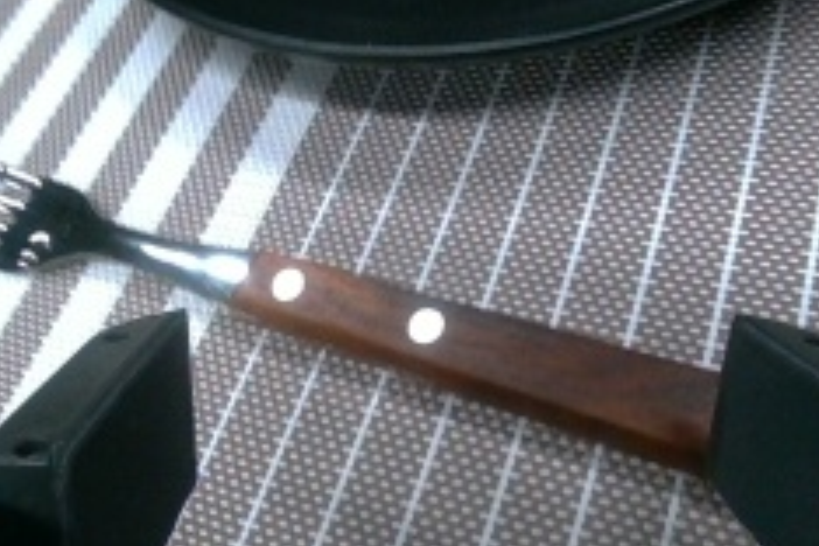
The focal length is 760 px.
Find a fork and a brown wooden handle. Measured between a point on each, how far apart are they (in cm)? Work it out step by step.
Fork: at (19, 222), depth ≈ 16.7 cm
Brown wooden handle: at (628, 397), depth ≈ 11.4 cm
Gap across the image ≈ 12.1 cm
Depth gap = 16.7 - 11.4 = 5.3 cm
Distance = √(gap across the image² + depth gap²) = √(12.1² + 5.3²) = 13.2 cm
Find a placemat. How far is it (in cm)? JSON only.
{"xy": [817, 162], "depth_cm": 13.5}
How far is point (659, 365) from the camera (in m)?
0.12
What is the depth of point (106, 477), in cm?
7.3
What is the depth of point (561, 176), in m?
0.15
